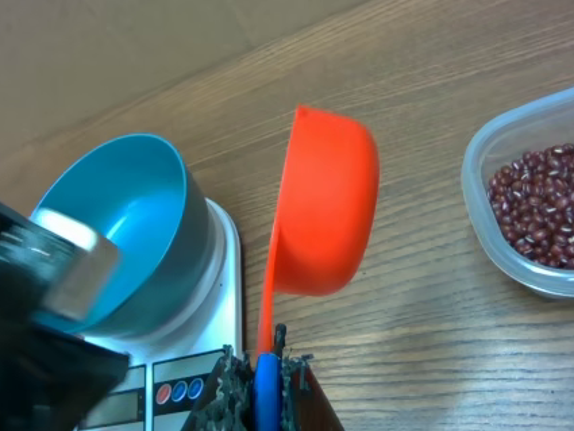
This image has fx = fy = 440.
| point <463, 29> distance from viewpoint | 42cm |
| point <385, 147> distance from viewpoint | 38cm |
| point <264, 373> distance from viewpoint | 8cm |
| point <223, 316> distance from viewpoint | 34cm |
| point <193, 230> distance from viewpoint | 31cm |
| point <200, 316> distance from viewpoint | 34cm |
